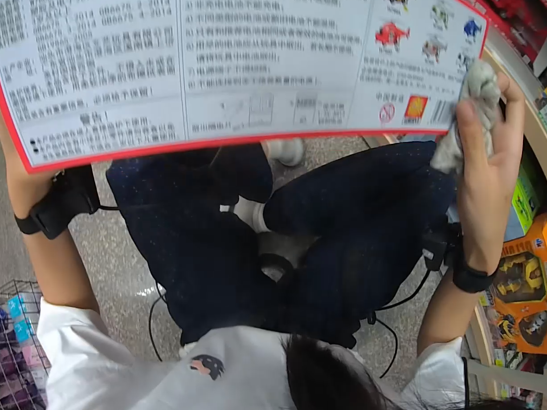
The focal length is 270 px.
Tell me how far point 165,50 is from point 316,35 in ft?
0.206

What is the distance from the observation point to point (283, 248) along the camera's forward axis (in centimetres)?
65.6

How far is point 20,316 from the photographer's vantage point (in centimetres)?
38.5

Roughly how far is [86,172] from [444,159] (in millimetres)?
312

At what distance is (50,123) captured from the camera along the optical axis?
8.4 centimetres

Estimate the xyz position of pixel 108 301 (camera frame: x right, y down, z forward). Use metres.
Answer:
(-0.436, 0.270, 0.609)

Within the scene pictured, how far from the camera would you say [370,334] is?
616 mm

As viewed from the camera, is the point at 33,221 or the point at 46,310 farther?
the point at 46,310

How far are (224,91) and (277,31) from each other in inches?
1.34

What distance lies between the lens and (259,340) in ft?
1.128

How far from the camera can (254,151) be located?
468 millimetres

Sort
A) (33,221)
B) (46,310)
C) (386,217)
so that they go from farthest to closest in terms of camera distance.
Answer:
(386,217) → (46,310) → (33,221)

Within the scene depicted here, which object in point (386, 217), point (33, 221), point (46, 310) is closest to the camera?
point (33, 221)

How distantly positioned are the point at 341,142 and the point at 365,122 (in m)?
0.637

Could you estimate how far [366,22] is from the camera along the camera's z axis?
0.325 ft

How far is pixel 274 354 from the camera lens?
327mm

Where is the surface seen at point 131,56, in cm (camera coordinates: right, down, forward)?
(-5.2, -5.6, 8.1)

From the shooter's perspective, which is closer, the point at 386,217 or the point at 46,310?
the point at 46,310

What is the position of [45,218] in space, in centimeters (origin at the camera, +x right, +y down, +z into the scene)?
(-18.5, 1.4, 16.6)

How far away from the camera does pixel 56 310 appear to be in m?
0.222

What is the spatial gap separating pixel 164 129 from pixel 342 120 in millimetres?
89

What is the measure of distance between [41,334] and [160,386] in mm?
152
